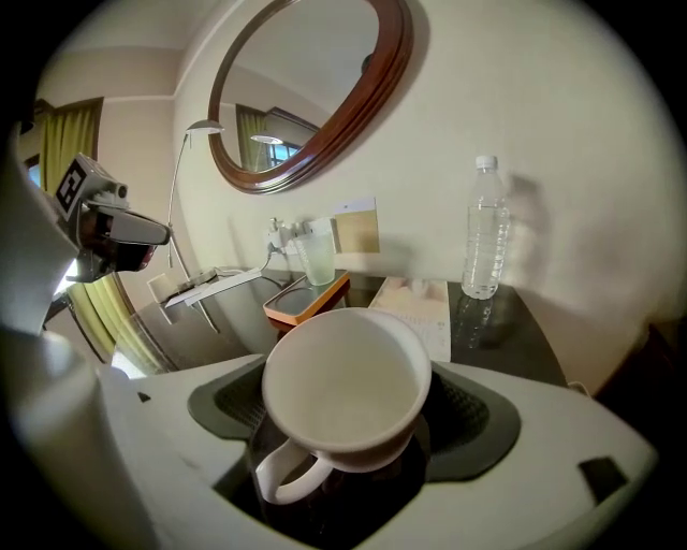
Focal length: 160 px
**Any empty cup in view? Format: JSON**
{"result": true}

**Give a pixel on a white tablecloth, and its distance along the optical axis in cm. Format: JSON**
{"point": null, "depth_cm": null}

